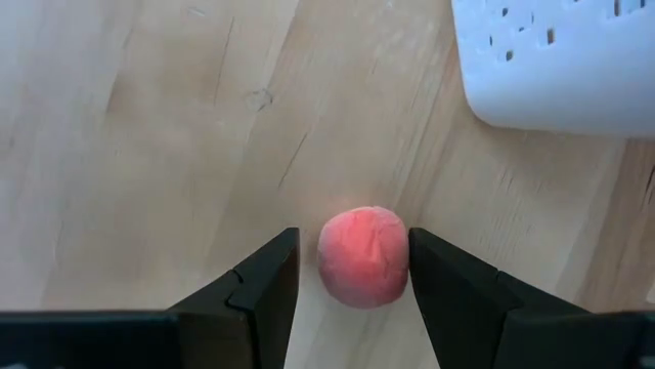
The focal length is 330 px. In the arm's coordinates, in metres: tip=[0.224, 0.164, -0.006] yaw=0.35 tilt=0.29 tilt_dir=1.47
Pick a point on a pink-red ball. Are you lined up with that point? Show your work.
Pink-red ball: at (363, 257)
Spot straight below the gripper: (360, 245)
Error right in the image ≈ -0.001 m
Error up in the image ≈ -0.002 m
Image right, in the arm's axes = (cos(yaw), sin(yaw)) = (cos(0.35), sin(0.35)) = (0.939, 0.343)
Image up, in the arm's axes = (-sin(yaw), cos(yaw)) = (-0.343, 0.939)
Move = error right × image right + error up × image up = -0.001 × (0.939, 0.343) + (-0.002) × (-0.343, 0.939) = (0.000, -0.002) m
Target = tip + move = (0.224, 0.164) + (0.000, -0.002) = (0.224, 0.162) m
Length of the move = √(0.000² + (-0.002)²) = 0.002 m
Lined up (within 0.02 m)? 0.002 < 0.02, so yes
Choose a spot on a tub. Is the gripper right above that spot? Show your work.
Tub: at (553, 72)
Spot straight below the gripper: (360, 245)
Error right in the image ≈ 0.034 m
Error up in the image ≈ 0.047 m
Image right, in the arm's axes = (cos(yaw), sin(yaw)) = (cos(0.35), sin(0.35)) = (0.939, 0.343)
Image up, in the arm's axes = (-sin(yaw), cos(yaw)) = (-0.343, 0.939)
Move = error right × image right + error up × image up = 0.034 × (0.939, 0.343) + 0.047 × (-0.343, 0.939) = (0.016, 0.056) m
Target = tip + move = (0.224, 0.164) + (0.016, 0.056) = (0.240, 0.220) m
Length of the move = √(0.016² + 0.056²) = 0.058 m
Lined up (within 0.02 m)? 0.058 ≥ 0.02, so no
